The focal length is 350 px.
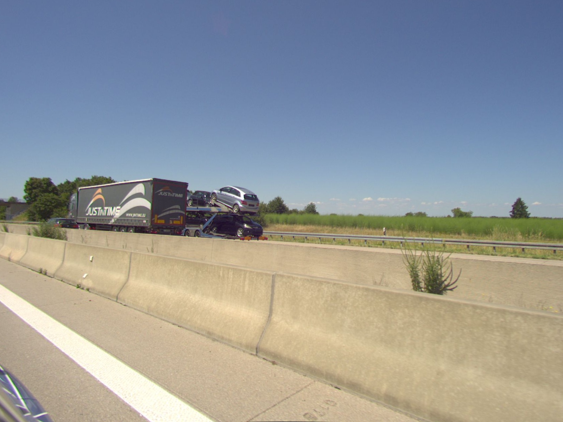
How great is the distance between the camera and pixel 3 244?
13.4m

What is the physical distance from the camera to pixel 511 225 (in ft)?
104

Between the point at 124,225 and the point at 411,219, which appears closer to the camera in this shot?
the point at 124,225

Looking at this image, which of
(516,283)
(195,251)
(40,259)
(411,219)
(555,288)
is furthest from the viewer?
(411,219)

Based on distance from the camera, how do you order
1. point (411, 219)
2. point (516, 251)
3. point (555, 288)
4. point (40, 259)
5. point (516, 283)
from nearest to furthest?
point (555, 288), point (516, 283), point (40, 259), point (516, 251), point (411, 219)

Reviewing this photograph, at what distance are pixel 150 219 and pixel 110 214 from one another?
20.3 feet

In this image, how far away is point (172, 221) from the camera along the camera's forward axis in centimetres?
2129

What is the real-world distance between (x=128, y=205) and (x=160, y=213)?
14.3 feet

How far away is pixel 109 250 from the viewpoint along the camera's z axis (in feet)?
38.4

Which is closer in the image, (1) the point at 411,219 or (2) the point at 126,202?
(2) the point at 126,202

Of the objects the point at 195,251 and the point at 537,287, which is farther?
the point at 195,251

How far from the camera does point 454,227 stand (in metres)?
29.8

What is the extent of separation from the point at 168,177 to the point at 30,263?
1213 centimetres

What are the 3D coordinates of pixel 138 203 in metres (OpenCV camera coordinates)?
(-9.65, -0.52, 23.97)

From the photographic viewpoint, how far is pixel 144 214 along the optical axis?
23384 mm

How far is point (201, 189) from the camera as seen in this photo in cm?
2292

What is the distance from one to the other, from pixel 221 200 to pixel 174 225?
5064 mm

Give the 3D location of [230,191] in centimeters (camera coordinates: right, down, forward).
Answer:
(-359, -136, 2482)

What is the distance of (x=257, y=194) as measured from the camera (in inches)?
910

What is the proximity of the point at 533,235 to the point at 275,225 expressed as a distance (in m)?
19.0

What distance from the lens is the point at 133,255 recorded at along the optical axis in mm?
10837

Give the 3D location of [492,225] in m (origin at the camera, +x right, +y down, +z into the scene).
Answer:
(16.91, 1.15, 27.82)

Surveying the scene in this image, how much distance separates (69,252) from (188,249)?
2.64m
